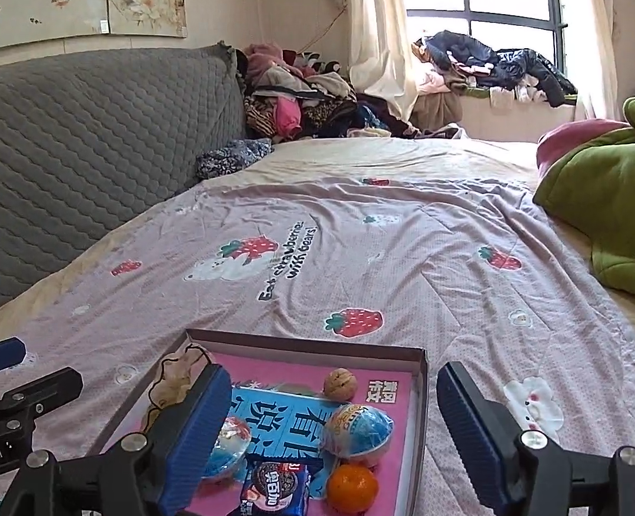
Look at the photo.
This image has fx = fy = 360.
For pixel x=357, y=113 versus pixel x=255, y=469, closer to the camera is pixel x=255, y=469.
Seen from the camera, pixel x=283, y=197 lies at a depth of 90.7 centimetres.
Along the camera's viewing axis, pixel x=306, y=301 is 51.3 centimetres out.
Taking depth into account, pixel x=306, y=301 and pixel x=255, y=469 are 28.2 centimetres apart.
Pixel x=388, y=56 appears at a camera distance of 212.3 centimetres.
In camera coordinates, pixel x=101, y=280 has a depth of 63.0 centimetres.
